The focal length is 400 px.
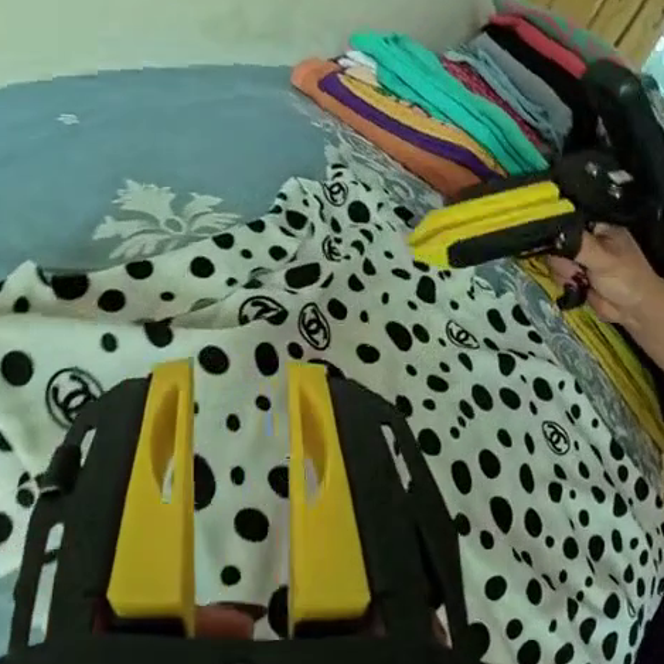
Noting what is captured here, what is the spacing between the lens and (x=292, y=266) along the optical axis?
1.459 ft

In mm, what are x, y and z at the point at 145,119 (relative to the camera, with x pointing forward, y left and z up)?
(504, 259, 326)

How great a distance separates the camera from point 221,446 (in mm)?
283

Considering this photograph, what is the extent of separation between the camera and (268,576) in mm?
245

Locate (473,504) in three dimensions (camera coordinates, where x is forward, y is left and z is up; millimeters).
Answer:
(367, -148, -165)

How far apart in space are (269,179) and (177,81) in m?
0.318

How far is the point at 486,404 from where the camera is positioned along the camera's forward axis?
0.463 metres

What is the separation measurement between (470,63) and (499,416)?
1.256 metres

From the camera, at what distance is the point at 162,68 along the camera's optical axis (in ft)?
2.071

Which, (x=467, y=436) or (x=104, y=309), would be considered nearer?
(x=104, y=309)

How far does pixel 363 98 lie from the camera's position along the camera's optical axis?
29.32 inches

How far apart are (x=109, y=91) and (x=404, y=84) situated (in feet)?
1.775

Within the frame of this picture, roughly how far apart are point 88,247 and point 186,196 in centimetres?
14.6

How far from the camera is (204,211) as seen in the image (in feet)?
1.445

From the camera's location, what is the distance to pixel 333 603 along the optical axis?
0.196ft

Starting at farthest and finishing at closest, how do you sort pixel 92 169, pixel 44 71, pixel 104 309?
pixel 44 71 > pixel 92 169 > pixel 104 309

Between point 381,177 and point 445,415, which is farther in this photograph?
point 381,177

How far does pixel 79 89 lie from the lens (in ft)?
1.598

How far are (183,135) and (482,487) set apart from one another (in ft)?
1.943

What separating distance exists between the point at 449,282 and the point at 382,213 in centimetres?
13.9

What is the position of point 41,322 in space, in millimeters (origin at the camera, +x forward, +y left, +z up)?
(227, 199, 12)

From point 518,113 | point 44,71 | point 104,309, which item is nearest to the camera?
point 104,309

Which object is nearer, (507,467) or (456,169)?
(507,467)
